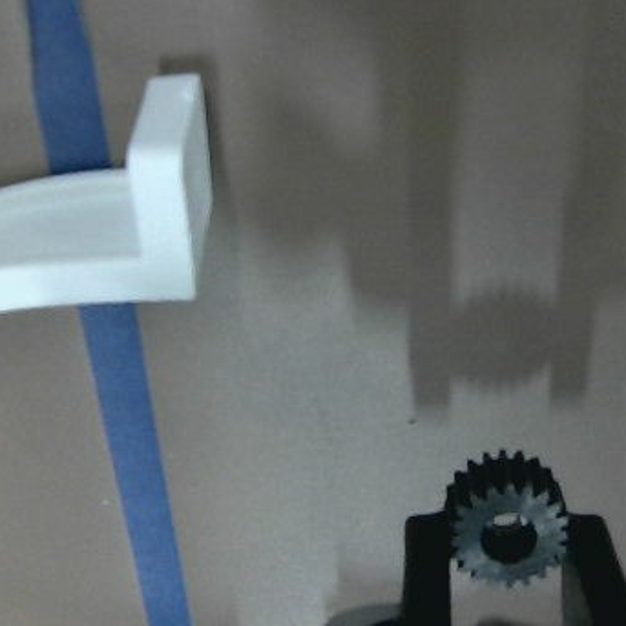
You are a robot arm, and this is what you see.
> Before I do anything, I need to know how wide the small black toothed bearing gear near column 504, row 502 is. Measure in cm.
approx. 2.0 centimetres
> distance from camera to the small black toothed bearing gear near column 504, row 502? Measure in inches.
approx. 5.8 inches
